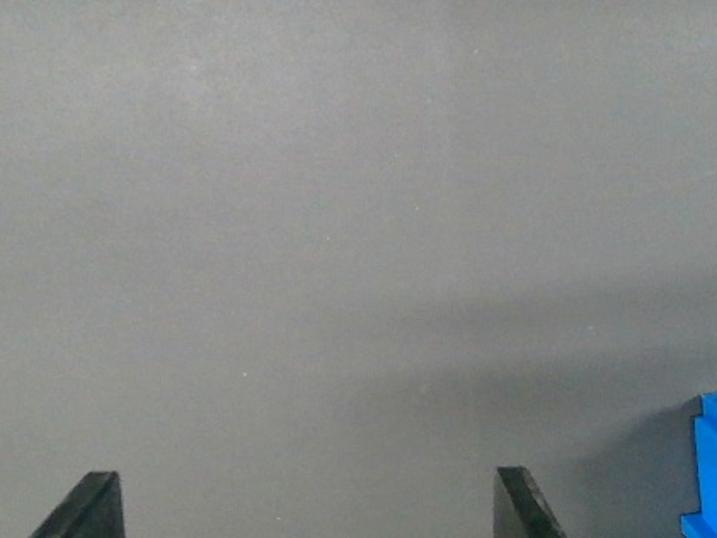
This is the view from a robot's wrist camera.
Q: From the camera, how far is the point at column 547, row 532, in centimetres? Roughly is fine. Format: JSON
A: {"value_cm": 12}
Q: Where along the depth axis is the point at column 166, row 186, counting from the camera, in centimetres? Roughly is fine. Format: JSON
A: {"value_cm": 56}
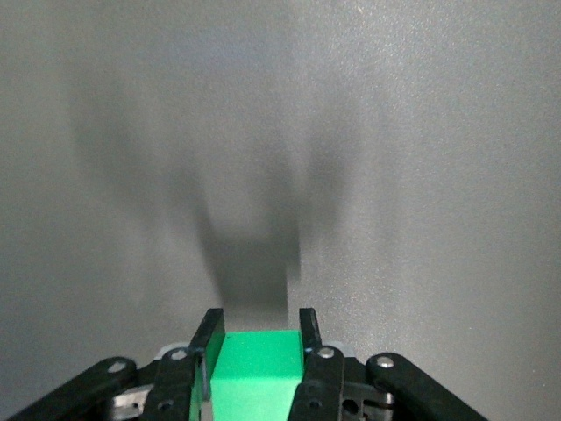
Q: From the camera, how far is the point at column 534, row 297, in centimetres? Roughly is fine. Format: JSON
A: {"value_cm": 18}
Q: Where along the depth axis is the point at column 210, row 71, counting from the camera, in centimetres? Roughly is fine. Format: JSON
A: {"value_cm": 16}
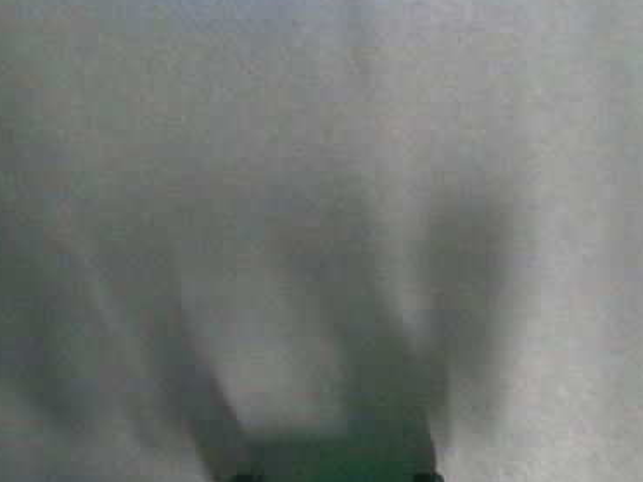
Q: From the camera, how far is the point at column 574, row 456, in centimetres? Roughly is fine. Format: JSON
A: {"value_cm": 15}
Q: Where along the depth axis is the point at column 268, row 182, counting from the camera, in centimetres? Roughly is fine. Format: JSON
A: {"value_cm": 14}
